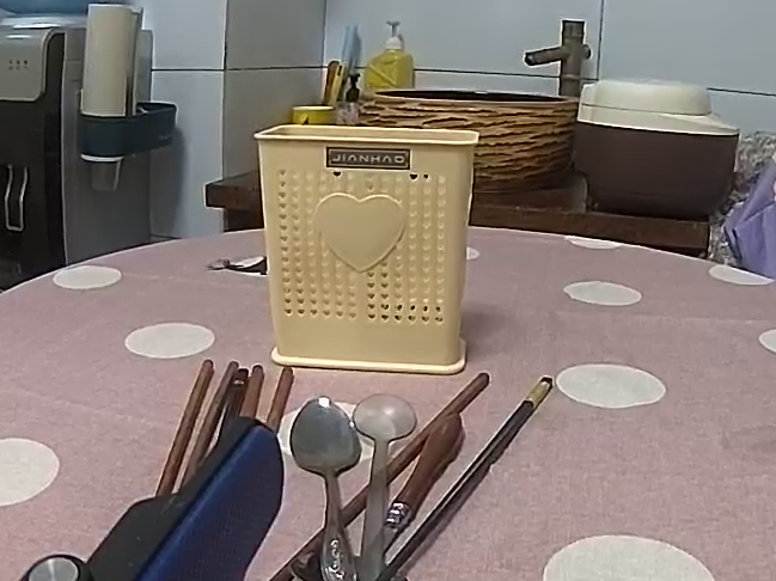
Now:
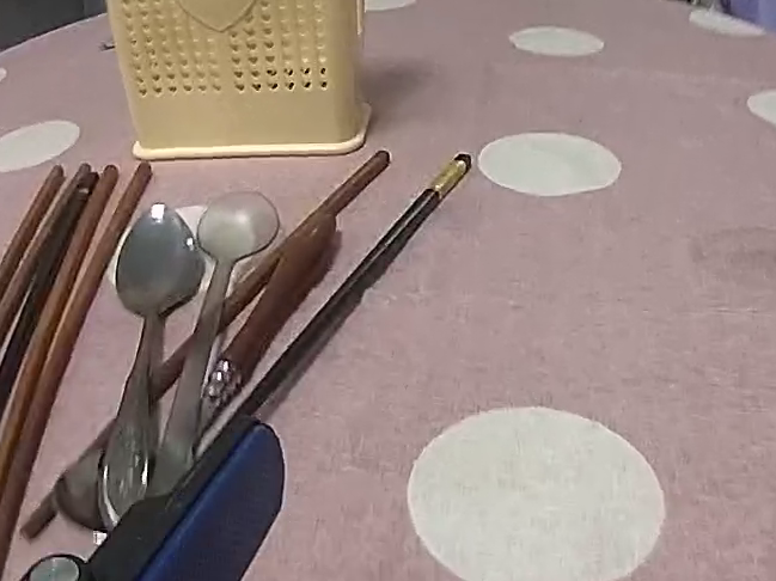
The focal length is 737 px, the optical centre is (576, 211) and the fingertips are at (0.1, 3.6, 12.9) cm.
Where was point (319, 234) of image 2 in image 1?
[450, 428]
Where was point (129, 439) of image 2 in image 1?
[335, 551]
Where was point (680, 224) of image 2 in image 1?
[713, 425]
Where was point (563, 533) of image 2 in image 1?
out of view
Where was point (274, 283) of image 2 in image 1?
[423, 458]
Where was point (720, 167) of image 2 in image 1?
[740, 387]
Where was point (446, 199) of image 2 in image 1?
[538, 409]
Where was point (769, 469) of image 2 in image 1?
out of view
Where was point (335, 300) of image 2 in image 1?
[471, 471]
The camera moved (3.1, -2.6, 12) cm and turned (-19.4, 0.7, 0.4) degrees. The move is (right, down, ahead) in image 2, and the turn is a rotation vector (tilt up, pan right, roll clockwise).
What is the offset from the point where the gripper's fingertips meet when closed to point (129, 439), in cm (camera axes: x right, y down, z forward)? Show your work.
Same point in image 1: (335, 551)
Lens distortion: too large to triangulate
Estimated depth ≈ 18.6 cm
Right of the camera ≈ -13.6 cm
Down from the camera ≈ 6.9 cm
Offset = (right, down, depth) − fingertips = (-13.6, 6.9, 18.6) − (0.1, 3.6, 12.9) = (-13.7, 3.3, 5.7) cm
Between the fingers? no
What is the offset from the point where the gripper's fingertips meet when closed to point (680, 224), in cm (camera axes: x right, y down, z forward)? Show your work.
Same point in image 1: (713, 425)
Lens distortion: too large to triangulate
Estimated depth ≈ 32.9 cm
Right of the camera = (x − centre x) × depth / focal length = (680 − 576) × 32.9 / 737 = 4.6 cm
Down from the camera = (y − centre y) × depth / focal length = (224 − 211) × 32.9 / 737 = 0.6 cm
Offset = (right, down, depth) − fingertips = (4.6, 0.6, 32.9) − (0.1, 3.6, 12.9) = (4.5, -3.0, 20.0) cm
Between the fingers? no
